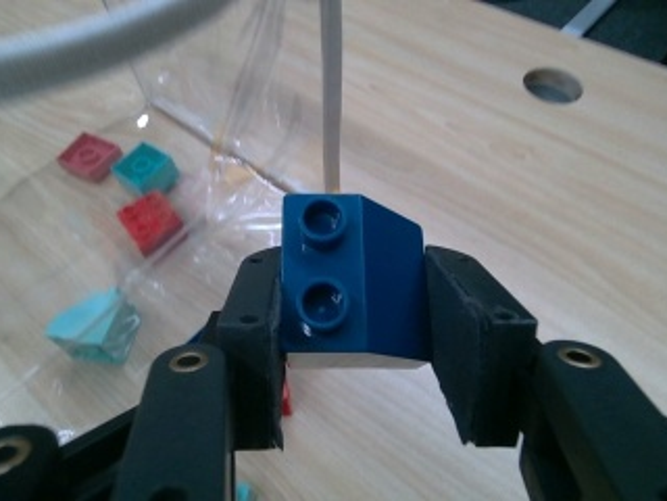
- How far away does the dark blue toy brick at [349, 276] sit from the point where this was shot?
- approx. 90 mm
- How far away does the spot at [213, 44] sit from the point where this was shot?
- approx. 424 mm
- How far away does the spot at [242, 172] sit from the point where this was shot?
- approx. 332 mm
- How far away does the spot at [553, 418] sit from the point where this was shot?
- approx. 63 mm
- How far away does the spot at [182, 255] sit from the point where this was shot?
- approx. 291 mm
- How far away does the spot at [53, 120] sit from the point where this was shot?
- approx. 361 mm
